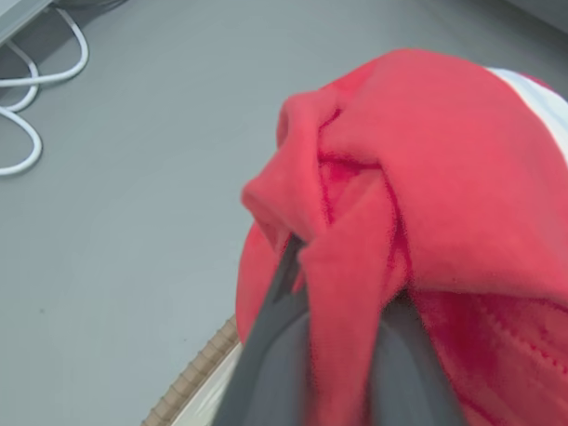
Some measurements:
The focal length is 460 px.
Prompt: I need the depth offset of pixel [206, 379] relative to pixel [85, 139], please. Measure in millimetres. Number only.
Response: -266

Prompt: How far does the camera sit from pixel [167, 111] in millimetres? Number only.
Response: 484

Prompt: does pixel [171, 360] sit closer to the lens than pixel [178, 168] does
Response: Yes

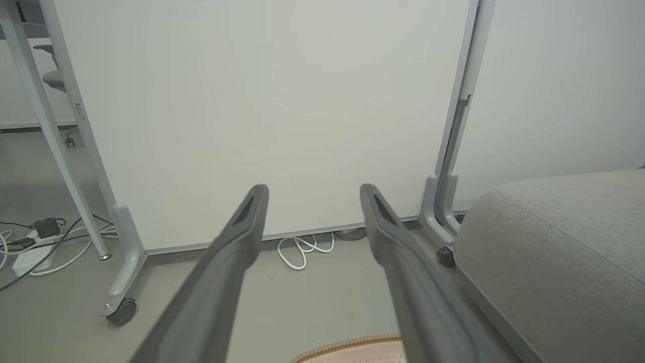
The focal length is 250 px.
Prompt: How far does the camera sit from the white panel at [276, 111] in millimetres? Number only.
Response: 641

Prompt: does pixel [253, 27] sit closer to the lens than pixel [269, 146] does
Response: Yes

